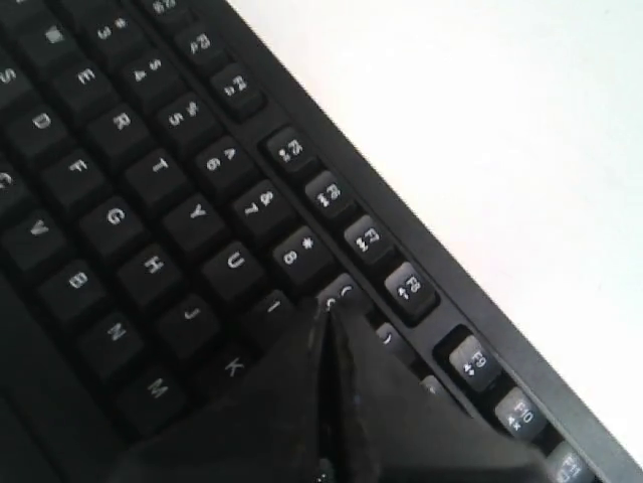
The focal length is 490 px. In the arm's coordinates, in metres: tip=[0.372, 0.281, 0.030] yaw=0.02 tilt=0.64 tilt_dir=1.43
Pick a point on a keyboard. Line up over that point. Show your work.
Keyboard: pixel (184, 198)
Spot straight below the gripper: (313, 360)
Offset right in the image ≈ -0.041 m
Offset up in the image ≈ 0.049 m
Image right, in the arm's axes = (cos(yaw), sin(yaw)) = (cos(0.02), sin(0.02)) = (1.000, 0.020)
Image up, in the arm's axes = (-sin(yaw), cos(yaw)) = (-0.020, 1.000)
Move = offset right × image right + offset up × image up = -0.041 × (1.000, 0.020) + 0.049 × (-0.020, 1.000) = (-0.042, 0.048) m
New position = tip + move = (0.372, 0.281) + (-0.042, 0.048) = (0.330, 0.329) m
Distance to move = √((-0.042)² + 0.048²) = 0.064 m
Lined up to begin with (within 0.02 m)? 0.064 ≥ 0.02, so no
